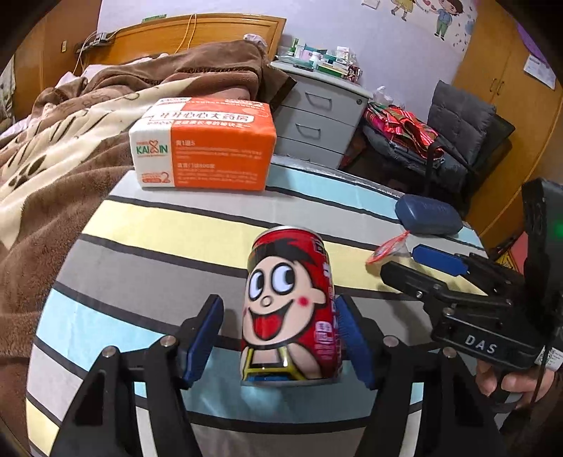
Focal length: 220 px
<question>What distance is the surface at 202,332 from the camera at in centimetres? No need to be exact.</question>
<answer>The surface at 202,332 has a depth from the camera of 8 cm.</answer>
<question>Find an orange tissue pack. Give the pixel, then the depth in centimetres. Not visible? Then just say "n/a".</question>
<answer>204,144, 15 cm</answer>
<question>How far into the scene is the surface at 219,204, counting from the camera in centimetres? No need to be exact.</question>
<answer>By my estimate, the surface at 219,204 is 19 cm from the camera.</answer>
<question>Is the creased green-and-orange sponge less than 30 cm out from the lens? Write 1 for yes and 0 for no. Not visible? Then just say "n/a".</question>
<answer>n/a</answer>
